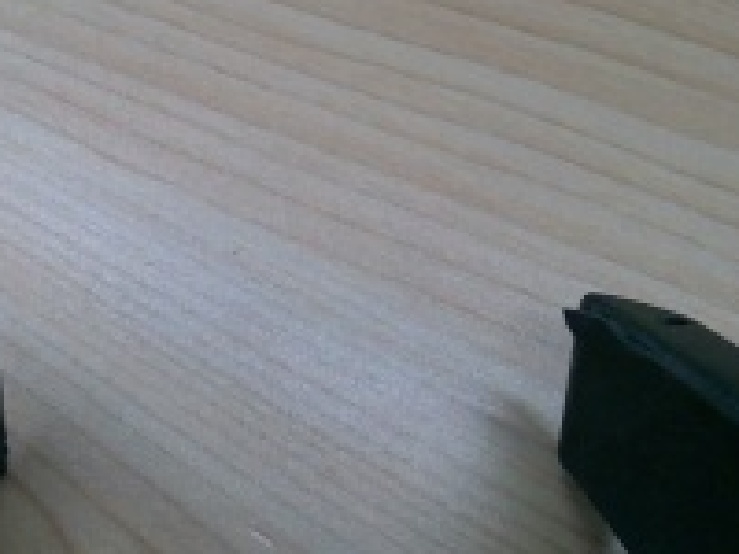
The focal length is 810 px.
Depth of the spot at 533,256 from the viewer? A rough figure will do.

Estimated at 128 mm.

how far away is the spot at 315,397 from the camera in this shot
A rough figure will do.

The camera is 110 mm from the spot at 315,397.

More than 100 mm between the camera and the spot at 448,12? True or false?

True

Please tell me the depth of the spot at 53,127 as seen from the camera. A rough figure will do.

Depth: 126 mm.

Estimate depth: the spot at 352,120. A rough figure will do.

Roughly 135 mm.

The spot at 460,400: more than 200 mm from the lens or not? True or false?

False

